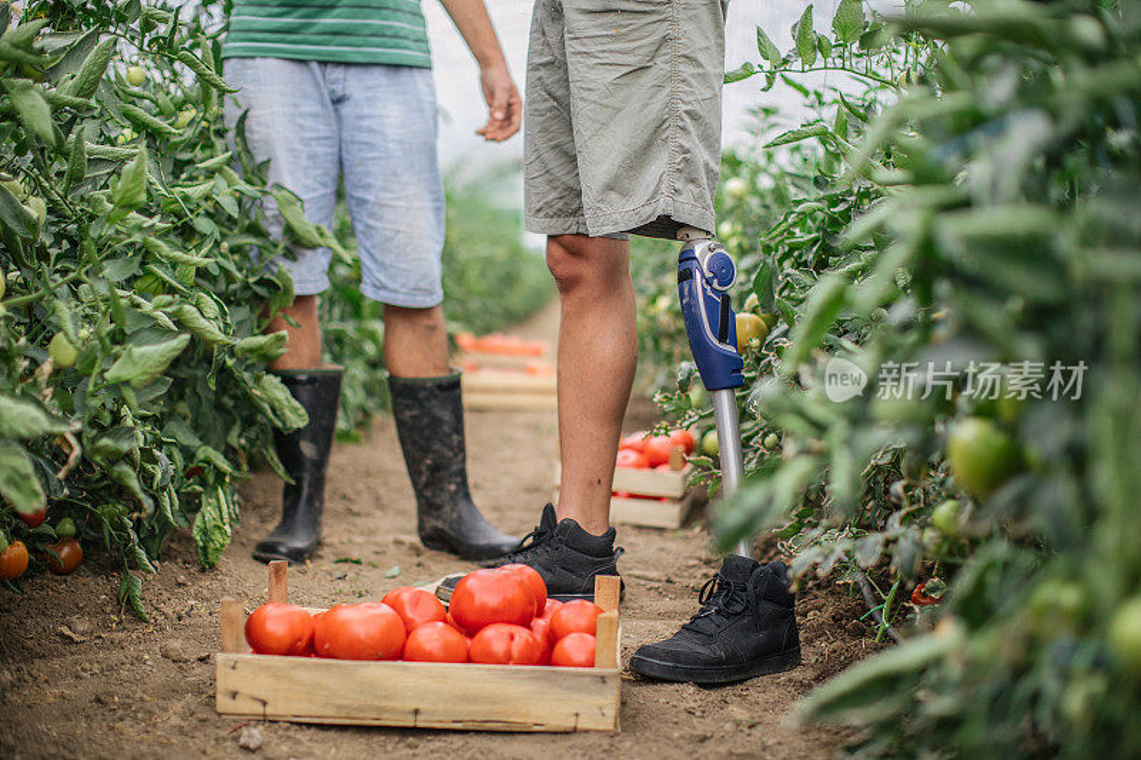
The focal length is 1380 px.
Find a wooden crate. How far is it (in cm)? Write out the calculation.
Position in the image: (418, 683)
Edge pixels: (216, 678), (618, 689)
Size in the image = √((618 - 216)² + (689 - 678)²) = 402 px
Actual size ≈ 47.1 cm
Depth = focal length × actual size / size in the image = 1380 × 47.1 / 402 = 161.7 cm
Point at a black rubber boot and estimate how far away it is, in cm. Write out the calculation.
Position in the image: (304, 465)
Edge pixels: (288, 561), (320, 370)
Size in the image = √((320 - 288)² + (561 - 370)²) = 194 px
Actual size ≈ 34.1 cm
Depth = focal length × actual size / size in the image = 1380 × 34.1 / 194 = 242.6 cm
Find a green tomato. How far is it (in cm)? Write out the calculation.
Position in the image: (981, 456)
Edge pixels: (963, 421), (999, 485)
Size in the image = √((999 - 963)² + (485 - 421)²) = 73 px
Actual size ≈ 6.5 cm
Depth = focal length × actual size / size in the image = 1380 × 6.5 / 73 = 122.9 cm
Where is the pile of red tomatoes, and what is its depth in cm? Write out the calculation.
Position in the image: (439, 630)
Edge pixels: (246, 630), (596, 619)
Size in the image = √((596 - 246)² + (630 - 619)²) = 350 px
Actual size ≈ 42.6 cm
Depth = focal length × actual size / size in the image = 1380 × 42.6 / 350 = 168.0 cm
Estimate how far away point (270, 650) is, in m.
1.651
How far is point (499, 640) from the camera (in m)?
1.665
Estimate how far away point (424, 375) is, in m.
2.510
